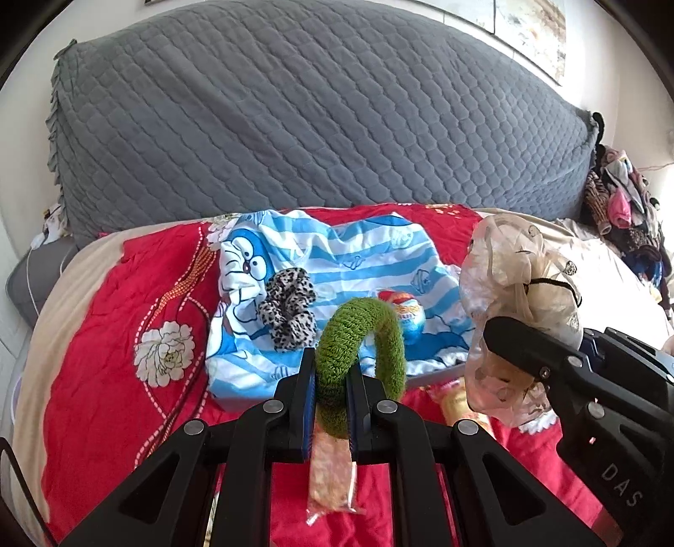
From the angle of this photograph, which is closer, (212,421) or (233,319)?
(212,421)

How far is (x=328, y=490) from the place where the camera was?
171mm

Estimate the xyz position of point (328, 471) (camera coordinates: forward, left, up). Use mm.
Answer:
(184, 4, -157)

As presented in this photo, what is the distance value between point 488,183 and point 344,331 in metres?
0.816

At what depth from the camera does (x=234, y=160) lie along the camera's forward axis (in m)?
0.495

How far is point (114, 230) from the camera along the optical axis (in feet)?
1.558

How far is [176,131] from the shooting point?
1.351 ft

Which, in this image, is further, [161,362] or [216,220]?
[216,220]

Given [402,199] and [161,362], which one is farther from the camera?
[402,199]

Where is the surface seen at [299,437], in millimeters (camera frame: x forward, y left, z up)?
(69, 10, -45)

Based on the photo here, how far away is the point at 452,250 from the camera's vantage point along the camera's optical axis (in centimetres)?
44.1

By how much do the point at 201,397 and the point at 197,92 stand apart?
570 mm

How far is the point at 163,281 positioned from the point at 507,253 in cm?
42.1

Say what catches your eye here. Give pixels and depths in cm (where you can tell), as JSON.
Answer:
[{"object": "green scrunchie", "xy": [358, 333], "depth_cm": 11.1}, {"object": "striped tray", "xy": [434, 373], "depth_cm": 24.0}, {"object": "bed", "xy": [97, 345]}]

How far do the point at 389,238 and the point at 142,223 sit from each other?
0.571 m

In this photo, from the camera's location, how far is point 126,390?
215 mm

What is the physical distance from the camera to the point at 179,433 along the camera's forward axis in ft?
0.198

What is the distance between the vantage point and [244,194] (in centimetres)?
54.5
